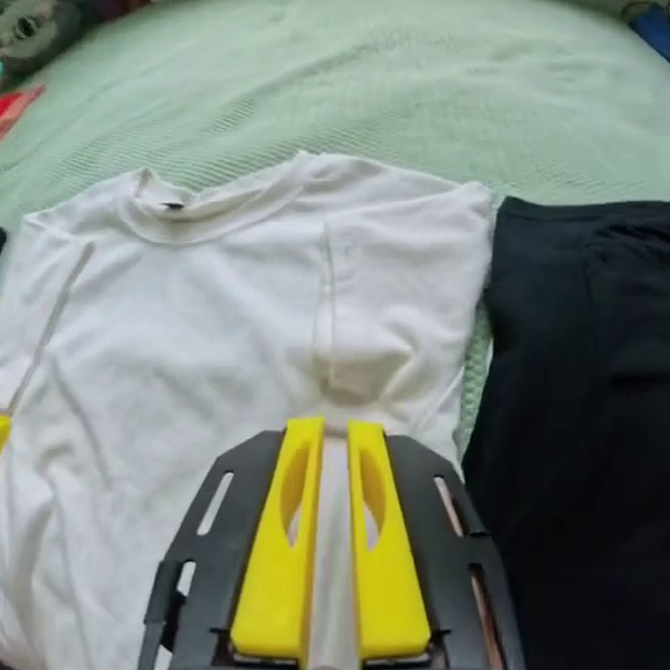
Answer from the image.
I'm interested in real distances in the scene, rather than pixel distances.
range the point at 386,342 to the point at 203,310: 5.3 inches
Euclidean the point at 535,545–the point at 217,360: 8.6 inches
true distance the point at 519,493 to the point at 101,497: 10.6 inches
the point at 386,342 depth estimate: 8.9 inches
